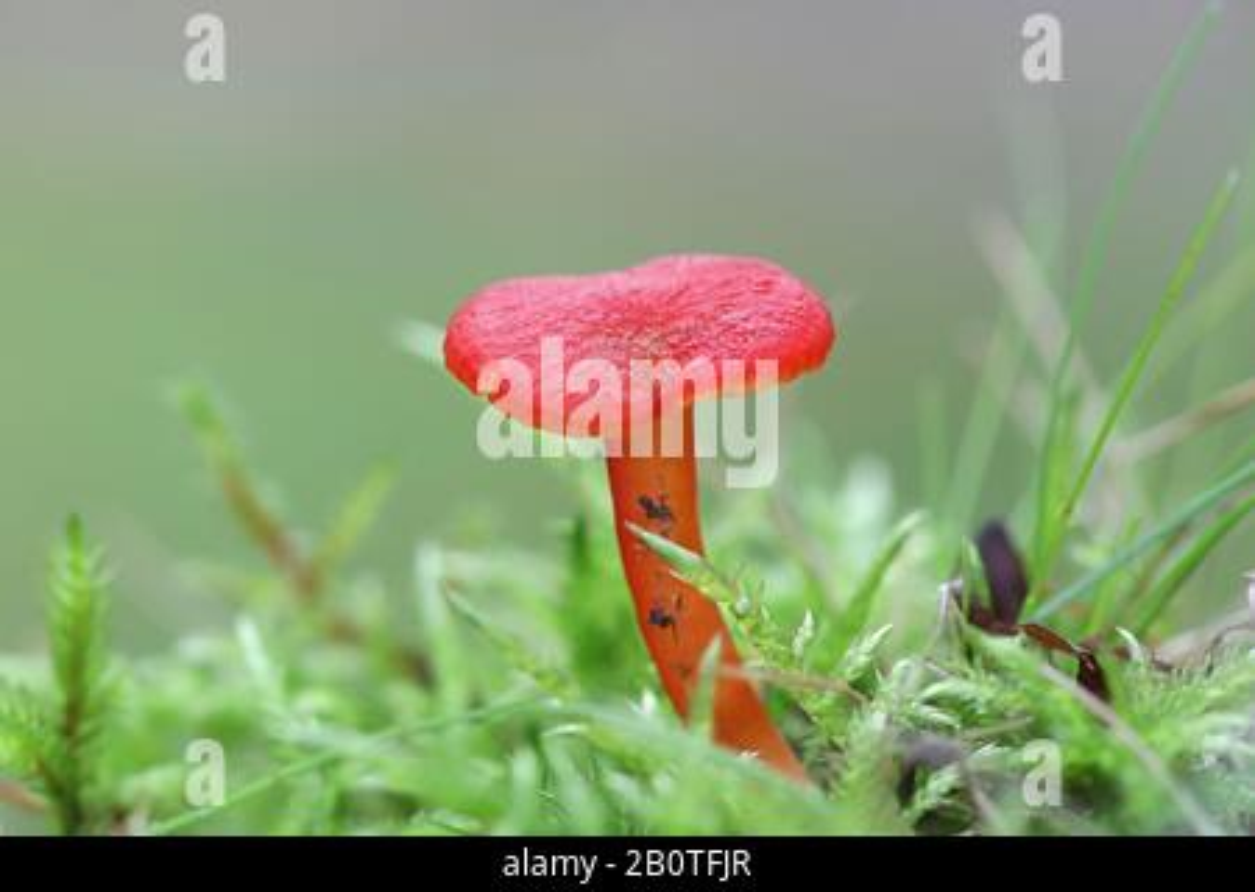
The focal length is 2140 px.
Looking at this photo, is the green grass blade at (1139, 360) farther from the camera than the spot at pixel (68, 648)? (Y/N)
N

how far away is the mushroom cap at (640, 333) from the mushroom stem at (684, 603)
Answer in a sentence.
The mushroom stem at (684, 603) and the mushroom cap at (640, 333) are 2.4 centimetres apart.

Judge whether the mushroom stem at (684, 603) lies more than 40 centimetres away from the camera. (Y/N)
N

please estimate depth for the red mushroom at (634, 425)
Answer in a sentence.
The red mushroom at (634, 425) sits 15.6 centimetres from the camera.

